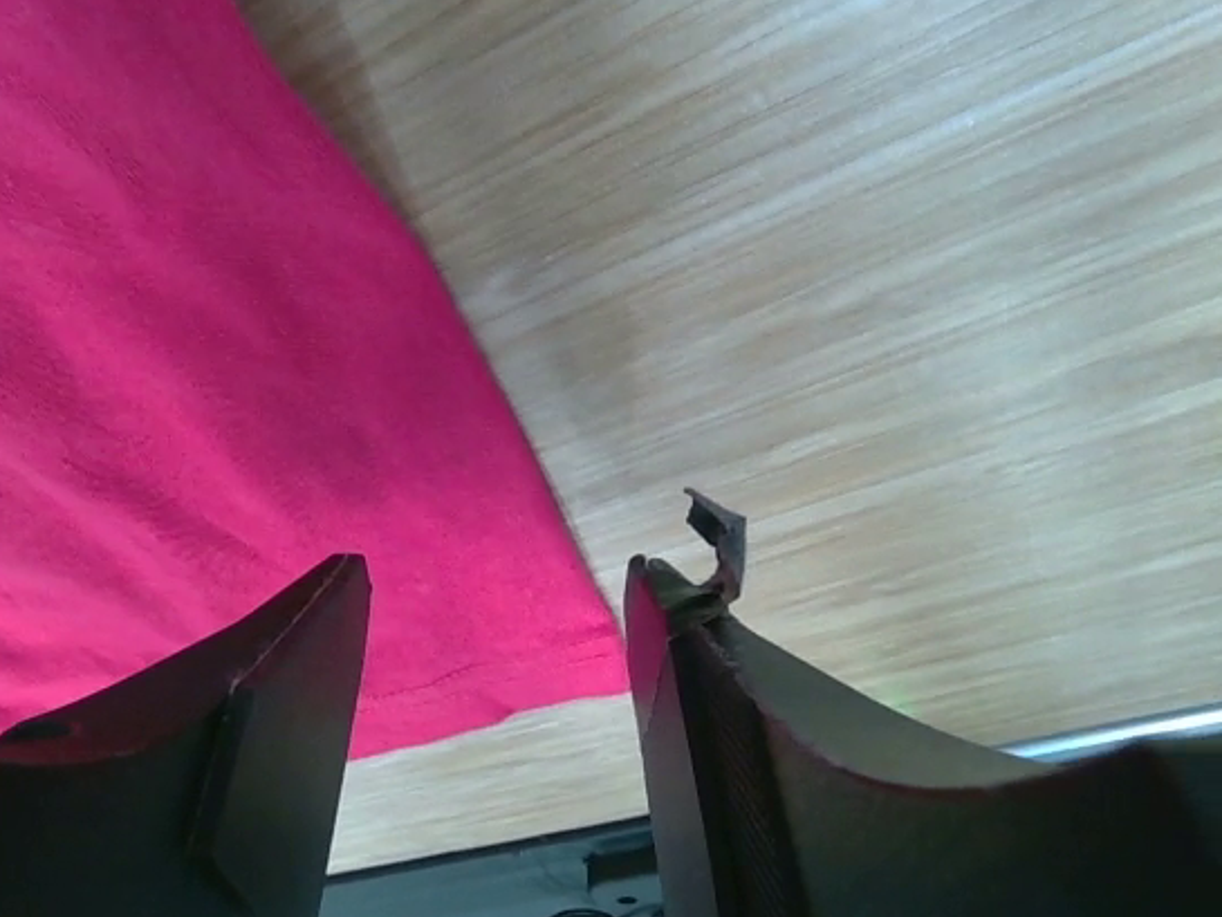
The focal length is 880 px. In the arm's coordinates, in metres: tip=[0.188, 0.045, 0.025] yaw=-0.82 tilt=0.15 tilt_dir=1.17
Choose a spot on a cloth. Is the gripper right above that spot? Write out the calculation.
Cloth: at (128, 357)
Going straight down, the gripper lands at: (498, 501)
Gap right in the picture ≈ -0.060 m
Gap up in the picture ≈ 0.030 m
Picture right, in the arm's axes = (cos(yaw), sin(yaw)) = (cos(-0.82), sin(-0.82)) = (0.682, -0.731)
Picture up, in the arm's axes = (-sin(yaw), cos(yaw)) = (0.731, 0.682)
Move = gap right × picture right + gap up × picture up = -0.060 × (0.682, -0.731) + 0.030 × (0.731, 0.682) = (-0.019, 0.064) m
New position = tip + move = (0.188, 0.045) + (-0.019, 0.064) = (0.169, 0.109) m
Length of the move = √((-0.019)² + 0.064²) = 0.067 m
Lined up (within 0.02 m)? 0.067 ≥ 0.02, so no
